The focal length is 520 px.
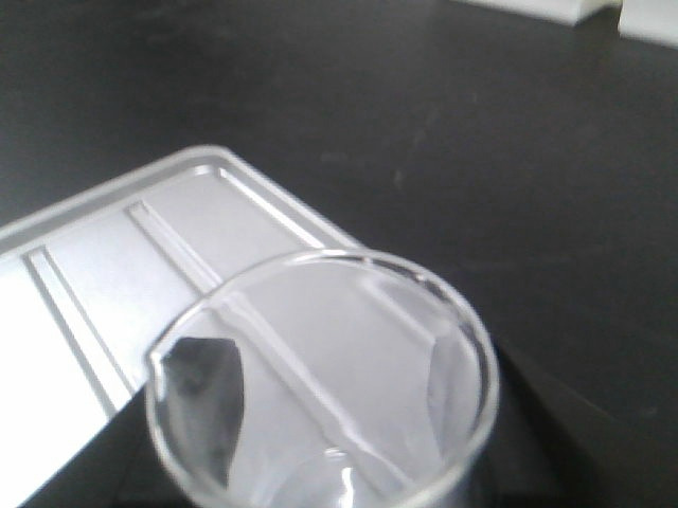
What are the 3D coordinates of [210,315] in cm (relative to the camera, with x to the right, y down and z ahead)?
(-2.6, 1.6, 10.7)

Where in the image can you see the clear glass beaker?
(318,381)

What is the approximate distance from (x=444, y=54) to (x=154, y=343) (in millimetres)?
291

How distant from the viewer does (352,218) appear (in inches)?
9.36

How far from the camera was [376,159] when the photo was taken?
276 millimetres

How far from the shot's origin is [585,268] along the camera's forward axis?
0.208m

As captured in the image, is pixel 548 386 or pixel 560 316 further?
pixel 560 316

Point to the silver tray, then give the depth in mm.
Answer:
(127, 265), 218 mm

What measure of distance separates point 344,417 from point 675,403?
4.00 inches

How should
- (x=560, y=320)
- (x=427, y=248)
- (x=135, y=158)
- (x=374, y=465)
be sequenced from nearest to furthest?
1. (x=374, y=465)
2. (x=560, y=320)
3. (x=427, y=248)
4. (x=135, y=158)

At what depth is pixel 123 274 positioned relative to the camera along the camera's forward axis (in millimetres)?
213

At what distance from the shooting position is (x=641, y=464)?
62mm

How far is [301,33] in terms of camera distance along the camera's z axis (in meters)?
0.426

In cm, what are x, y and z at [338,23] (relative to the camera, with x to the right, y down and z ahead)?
(0.0, -17.9, 43.9)

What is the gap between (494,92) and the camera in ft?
1.076

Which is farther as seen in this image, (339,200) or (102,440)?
(339,200)

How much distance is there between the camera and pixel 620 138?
11.02 inches

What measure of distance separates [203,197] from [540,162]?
0.552ft

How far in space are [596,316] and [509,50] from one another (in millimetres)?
249
